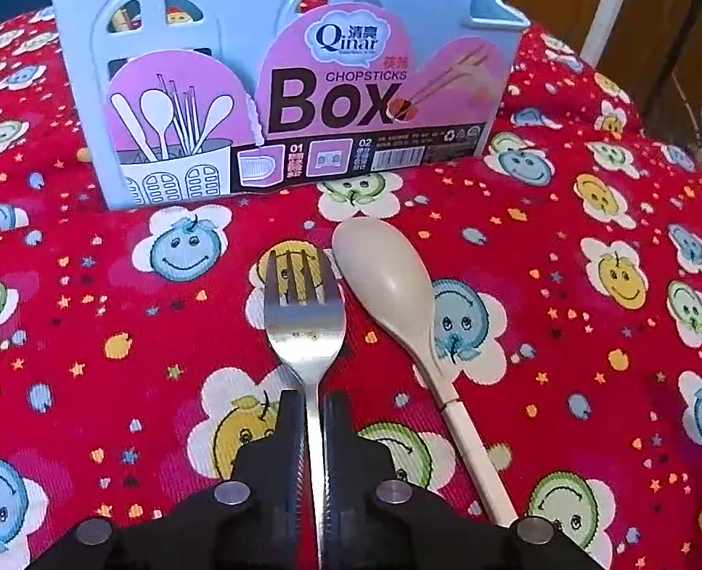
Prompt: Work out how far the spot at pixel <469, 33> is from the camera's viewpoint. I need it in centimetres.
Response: Approximately 15.4 cm.

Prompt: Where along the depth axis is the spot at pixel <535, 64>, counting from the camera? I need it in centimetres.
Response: It's roughly 28.9 cm from the lens.

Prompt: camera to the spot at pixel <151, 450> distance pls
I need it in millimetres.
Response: Roughly 111 mm.

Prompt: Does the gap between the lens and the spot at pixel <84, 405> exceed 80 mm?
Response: yes

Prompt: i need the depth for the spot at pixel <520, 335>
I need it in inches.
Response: The camera is 5.8 in from the spot at pixel <520, 335>.

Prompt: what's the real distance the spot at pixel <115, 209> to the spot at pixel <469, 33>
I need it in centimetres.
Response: Roughly 16.3 cm in a straight line.

